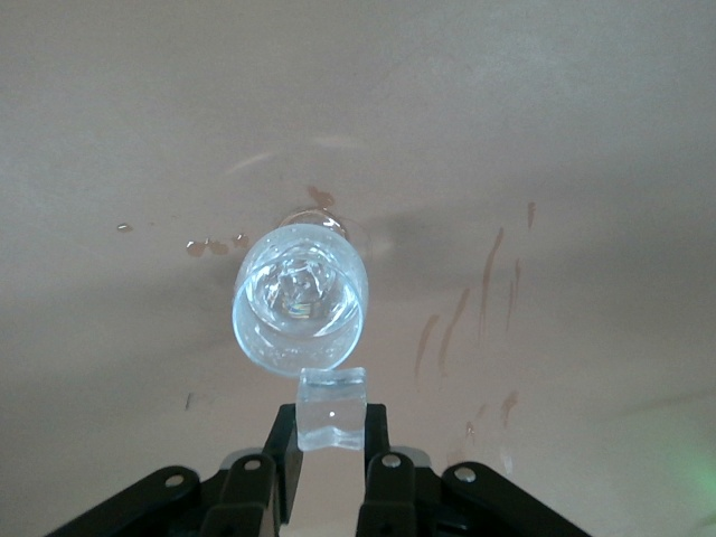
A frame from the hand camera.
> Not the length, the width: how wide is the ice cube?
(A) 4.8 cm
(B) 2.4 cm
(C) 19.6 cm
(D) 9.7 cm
B
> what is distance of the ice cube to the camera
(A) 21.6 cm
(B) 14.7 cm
B
